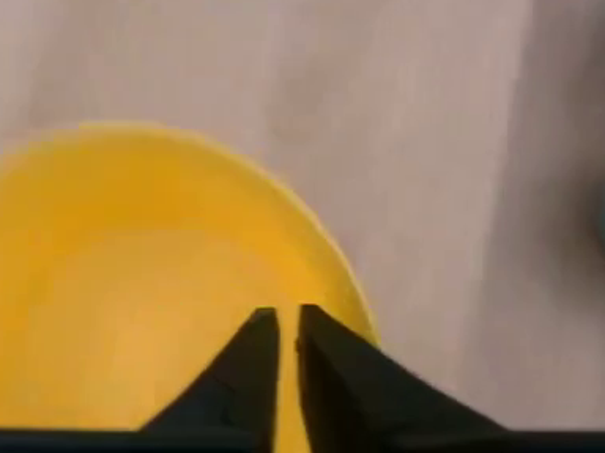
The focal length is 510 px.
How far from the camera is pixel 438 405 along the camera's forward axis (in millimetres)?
66

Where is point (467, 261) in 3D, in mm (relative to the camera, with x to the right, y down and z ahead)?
(52, 12, 172)

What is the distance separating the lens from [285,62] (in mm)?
178

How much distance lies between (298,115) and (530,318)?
22.1cm

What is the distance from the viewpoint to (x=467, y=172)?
0.176 m

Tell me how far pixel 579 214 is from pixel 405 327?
0.217m

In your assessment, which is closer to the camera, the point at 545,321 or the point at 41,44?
the point at 41,44

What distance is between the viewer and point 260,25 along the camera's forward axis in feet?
0.589

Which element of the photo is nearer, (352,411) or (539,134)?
(352,411)

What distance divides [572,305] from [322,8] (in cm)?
24.3

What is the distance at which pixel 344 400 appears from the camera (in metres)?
0.071

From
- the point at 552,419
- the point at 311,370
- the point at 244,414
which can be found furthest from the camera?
the point at 552,419

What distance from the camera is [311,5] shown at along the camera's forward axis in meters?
0.182

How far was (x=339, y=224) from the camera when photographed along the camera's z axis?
0.171m

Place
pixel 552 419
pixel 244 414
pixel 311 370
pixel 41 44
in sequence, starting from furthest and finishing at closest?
pixel 552 419
pixel 41 44
pixel 311 370
pixel 244 414

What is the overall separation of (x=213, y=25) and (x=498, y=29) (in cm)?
9.8

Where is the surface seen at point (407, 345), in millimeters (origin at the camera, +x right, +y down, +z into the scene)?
(33, 38, 167)

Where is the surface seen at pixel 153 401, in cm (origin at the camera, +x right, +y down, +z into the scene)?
(-4.6, 5.4, 15.0)

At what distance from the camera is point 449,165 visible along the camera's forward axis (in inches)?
6.93

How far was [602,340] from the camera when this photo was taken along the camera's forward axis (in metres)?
0.323

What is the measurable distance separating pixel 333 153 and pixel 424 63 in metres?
0.044

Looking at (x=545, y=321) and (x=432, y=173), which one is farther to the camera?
(x=545, y=321)
